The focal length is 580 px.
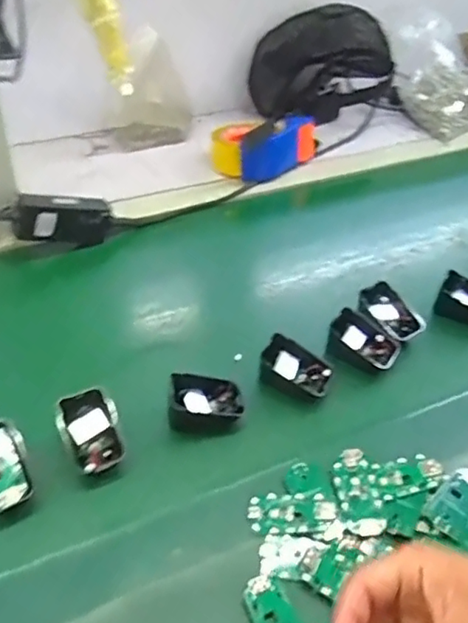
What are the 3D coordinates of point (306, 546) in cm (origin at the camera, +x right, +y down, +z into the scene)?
(5.3, 17.4, 45.1)

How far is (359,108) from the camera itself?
3.389ft

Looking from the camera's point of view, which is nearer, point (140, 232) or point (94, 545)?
point (94, 545)

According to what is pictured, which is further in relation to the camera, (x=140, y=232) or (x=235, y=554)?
(x=140, y=232)

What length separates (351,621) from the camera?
0.309 meters

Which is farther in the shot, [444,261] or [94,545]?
[444,261]

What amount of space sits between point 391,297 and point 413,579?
0.349 meters

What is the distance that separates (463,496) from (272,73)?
0.809 metres

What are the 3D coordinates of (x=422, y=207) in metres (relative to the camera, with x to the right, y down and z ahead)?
(0.392, -0.220, 1.233)

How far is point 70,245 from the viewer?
0.712 meters

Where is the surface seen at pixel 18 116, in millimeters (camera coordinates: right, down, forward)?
(-377, -342, 979)

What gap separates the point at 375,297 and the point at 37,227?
39.3 cm

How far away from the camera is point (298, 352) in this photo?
22.68 inches

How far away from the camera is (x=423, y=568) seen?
326 mm

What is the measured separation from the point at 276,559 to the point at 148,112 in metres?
0.703

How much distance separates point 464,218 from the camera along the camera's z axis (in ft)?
4.064

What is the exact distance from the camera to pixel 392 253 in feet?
4.519

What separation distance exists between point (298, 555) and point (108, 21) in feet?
1.249

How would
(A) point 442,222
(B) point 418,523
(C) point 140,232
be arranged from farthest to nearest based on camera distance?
(A) point 442,222
(C) point 140,232
(B) point 418,523

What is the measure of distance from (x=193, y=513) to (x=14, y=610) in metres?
0.142

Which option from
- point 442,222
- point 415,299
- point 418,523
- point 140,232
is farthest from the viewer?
point 415,299

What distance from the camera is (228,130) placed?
867 millimetres

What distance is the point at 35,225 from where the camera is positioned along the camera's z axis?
26.24 inches
